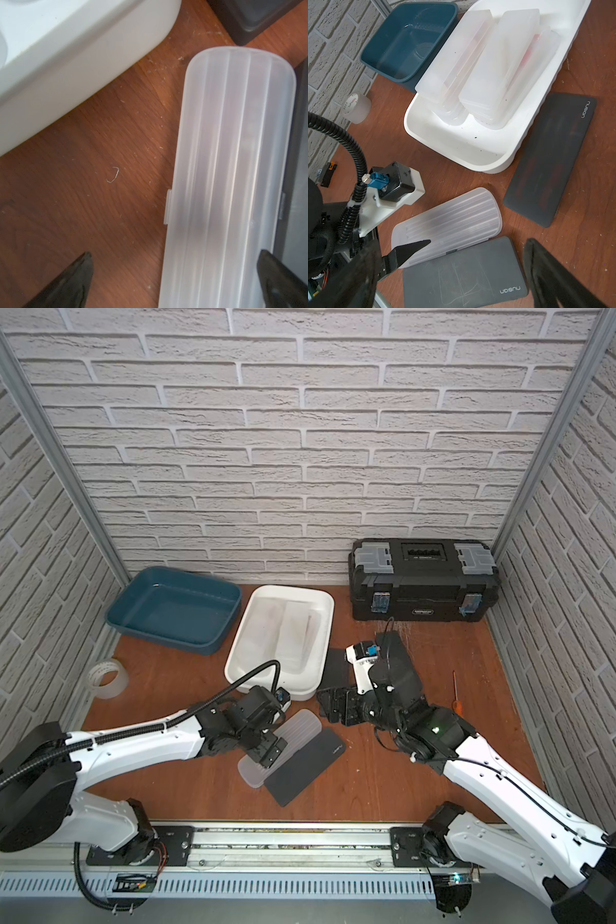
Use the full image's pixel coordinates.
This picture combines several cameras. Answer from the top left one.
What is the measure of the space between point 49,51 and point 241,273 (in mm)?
175

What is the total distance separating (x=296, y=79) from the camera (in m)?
0.11

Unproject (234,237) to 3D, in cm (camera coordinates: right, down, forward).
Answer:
(6.4, 6.2, 12.8)

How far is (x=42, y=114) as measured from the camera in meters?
0.11

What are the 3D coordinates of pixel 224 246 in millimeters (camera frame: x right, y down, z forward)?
(57, 69, 129)

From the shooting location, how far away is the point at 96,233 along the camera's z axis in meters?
0.15

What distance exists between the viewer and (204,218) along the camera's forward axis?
13.1 centimetres

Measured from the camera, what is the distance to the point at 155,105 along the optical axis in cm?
14.2

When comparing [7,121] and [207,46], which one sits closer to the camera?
[7,121]

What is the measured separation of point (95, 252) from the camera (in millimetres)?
154

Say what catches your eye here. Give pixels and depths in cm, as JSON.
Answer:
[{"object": "frosted white pencil case", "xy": [227, 173], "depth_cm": 12.7}]

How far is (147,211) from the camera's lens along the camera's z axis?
5.71 inches

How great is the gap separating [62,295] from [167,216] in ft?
0.26

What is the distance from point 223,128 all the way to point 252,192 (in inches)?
2.03

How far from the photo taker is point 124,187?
0.15 metres

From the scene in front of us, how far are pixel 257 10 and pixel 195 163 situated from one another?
0.338 ft

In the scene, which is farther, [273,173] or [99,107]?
[99,107]
